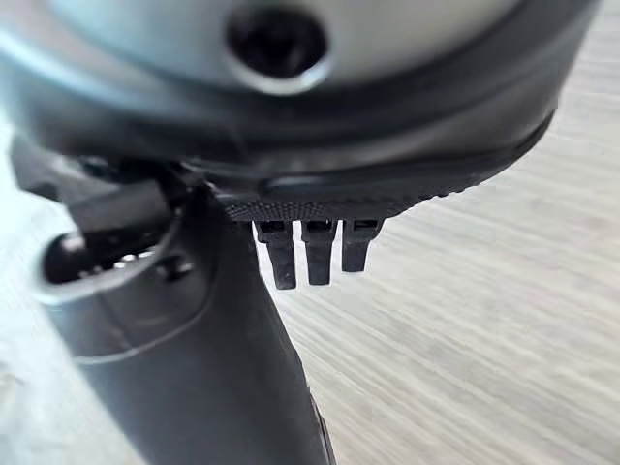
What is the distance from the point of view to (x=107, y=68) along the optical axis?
4.0cm

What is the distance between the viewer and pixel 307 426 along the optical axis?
0.362ft

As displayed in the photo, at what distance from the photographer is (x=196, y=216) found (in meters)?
0.055

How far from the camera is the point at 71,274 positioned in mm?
55

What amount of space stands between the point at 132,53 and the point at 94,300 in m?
0.038

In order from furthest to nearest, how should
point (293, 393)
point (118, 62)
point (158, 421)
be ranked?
point (293, 393) > point (158, 421) > point (118, 62)

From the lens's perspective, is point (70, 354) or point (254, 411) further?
point (254, 411)

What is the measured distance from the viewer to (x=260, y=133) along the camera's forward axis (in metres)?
0.048

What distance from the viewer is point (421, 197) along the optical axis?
2.86 inches

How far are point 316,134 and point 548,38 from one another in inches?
1.55

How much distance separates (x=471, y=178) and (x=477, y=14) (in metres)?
0.033

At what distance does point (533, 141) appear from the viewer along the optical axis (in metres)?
0.071

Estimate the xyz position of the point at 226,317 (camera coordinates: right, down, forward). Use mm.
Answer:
(-17, 15, 61)

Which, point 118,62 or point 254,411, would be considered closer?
point 118,62

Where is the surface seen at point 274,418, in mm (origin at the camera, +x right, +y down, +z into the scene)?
(-10, 49, 83)

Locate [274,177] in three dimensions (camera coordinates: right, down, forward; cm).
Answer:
(-0.7, -1.3, 5.7)

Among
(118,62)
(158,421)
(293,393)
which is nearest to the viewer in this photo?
(118,62)

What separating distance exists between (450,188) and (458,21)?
1.41 inches

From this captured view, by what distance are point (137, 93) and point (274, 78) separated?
0.065 feet

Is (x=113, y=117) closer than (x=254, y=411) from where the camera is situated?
Yes

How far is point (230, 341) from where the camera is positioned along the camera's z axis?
0.206 feet

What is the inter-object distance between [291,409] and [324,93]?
0.290 feet

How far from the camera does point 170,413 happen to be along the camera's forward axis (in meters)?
0.063
